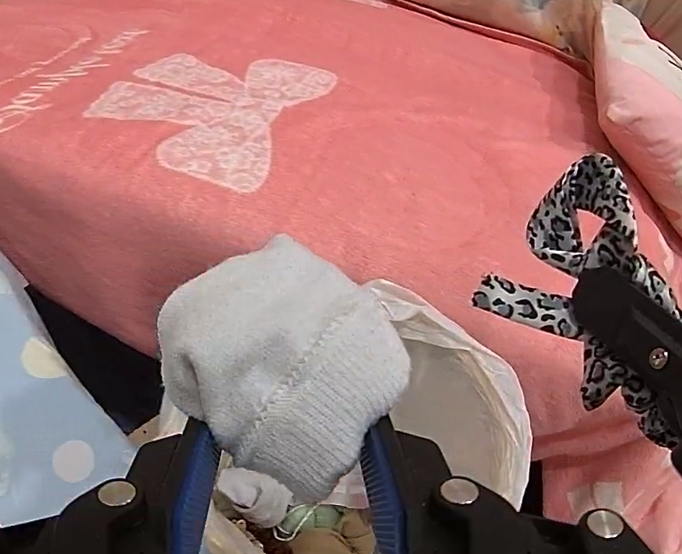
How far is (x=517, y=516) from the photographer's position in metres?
0.071

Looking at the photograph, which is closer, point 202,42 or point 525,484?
point 525,484

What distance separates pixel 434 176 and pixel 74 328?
1.538 feet

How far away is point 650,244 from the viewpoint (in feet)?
1.696

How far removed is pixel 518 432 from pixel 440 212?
21.8 cm

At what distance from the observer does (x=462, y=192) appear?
1.614 ft

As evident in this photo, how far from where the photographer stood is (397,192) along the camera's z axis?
1.538 ft

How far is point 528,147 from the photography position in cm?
57.2

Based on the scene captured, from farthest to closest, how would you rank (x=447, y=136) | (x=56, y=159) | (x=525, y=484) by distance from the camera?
(x=447, y=136) → (x=56, y=159) → (x=525, y=484)

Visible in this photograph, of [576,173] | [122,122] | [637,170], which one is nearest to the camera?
[576,173]

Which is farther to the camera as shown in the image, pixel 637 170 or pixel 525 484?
pixel 637 170

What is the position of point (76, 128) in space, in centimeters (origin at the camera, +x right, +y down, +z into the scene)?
(-25.5, -14.6, 42.0)

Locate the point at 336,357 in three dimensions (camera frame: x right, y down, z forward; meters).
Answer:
(-0.001, 0.017, 0.103)

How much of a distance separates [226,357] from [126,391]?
20.91 inches

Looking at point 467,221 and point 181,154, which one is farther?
point 467,221

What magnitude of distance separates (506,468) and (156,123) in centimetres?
43.4

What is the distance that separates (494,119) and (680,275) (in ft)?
1.271

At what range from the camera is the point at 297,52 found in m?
0.617

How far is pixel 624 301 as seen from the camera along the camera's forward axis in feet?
0.406

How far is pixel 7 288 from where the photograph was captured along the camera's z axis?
348 millimetres

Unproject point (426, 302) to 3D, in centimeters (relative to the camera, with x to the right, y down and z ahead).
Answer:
(6.8, 2.1, 39.4)

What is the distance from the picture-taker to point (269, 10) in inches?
27.82

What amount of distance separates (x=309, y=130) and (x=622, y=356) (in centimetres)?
43.4
